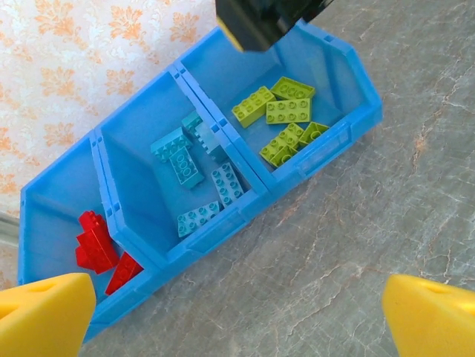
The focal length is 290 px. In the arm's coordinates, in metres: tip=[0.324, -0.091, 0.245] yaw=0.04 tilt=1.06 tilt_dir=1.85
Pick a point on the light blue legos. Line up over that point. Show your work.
Light blue legos: pixel (181, 161)
Where the gripper would land: (340, 336)
Offset right in the picture: about -0.184 m
Offset up in the picture: about 0.241 m
Picture right, in the arm's axes = (cos(yaw), sin(yaw)) = (cos(0.04), sin(0.04)) = (0.999, 0.040)
Picture up, in the arm's axes = (-sin(yaw), cos(yaw)) = (-0.040, 0.999)
Move = offset right * picture right + offset up * picture up = -0.184 * (0.999, 0.040) + 0.241 * (-0.040, 0.999) = (-0.193, 0.233) m
Goal = tip + move = (0.324, -0.091) + (-0.193, 0.233) = (0.131, 0.142) m
Distance to move = sqrt((-0.193)^2 + 0.233^2) = 0.303 m
Lined up already (within 0.02 m)? 0.303 >= 0.02, so no
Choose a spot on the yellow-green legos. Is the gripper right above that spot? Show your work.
Yellow-green legos: pixel (288, 112)
Where the gripper would land: (340, 336)
Offset right in the picture: about -0.014 m
Offset up in the picture: about 0.274 m
Picture right, in the arm's axes = (cos(yaw), sin(yaw)) = (cos(0.04), sin(0.04)) = (0.999, 0.040)
Picture up, in the arm's axes = (-sin(yaw), cos(yaw)) = (-0.040, 0.999)
Move = offset right * picture right + offset up * picture up = -0.014 * (0.999, 0.040) + 0.274 * (-0.040, 0.999) = (-0.025, 0.273) m
Goal = tip + move = (0.324, -0.091) + (-0.025, 0.273) = (0.299, 0.182) m
Distance to move = sqrt((-0.025)^2 + 0.273^2) = 0.274 m
Lined up (within 0.02 m)? 0.274 >= 0.02, so no
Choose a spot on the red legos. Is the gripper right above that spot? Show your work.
Red legos: pixel (95, 242)
Where the gripper would land: (340, 336)
Offset right in the picture: about -0.310 m
Offset up in the picture: about 0.127 m
Picture right, in the arm's axes = (cos(yaw), sin(yaw)) = (cos(0.04), sin(0.04)) = (0.999, 0.040)
Picture up, in the arm's axes = (-sin(yaw), cos(yaw)) = (-0.040, 0.999)
Move = offset right * picture right + offset up * picture up = -0.310 * (0.999, 0.040) + 0.127 * (-0.040, 0.999) = (-0.315, 0.114) m
Goal = tip + move = (0.324, -0.091) + (-0.315, 0.114) = (0.009, 0.023) m
Distance to move = sqrt((-0.315)^2 + 0.114^2) = 0.335 m
Lined up (within 0.02 m)? 0.335 >= 0.02, so no
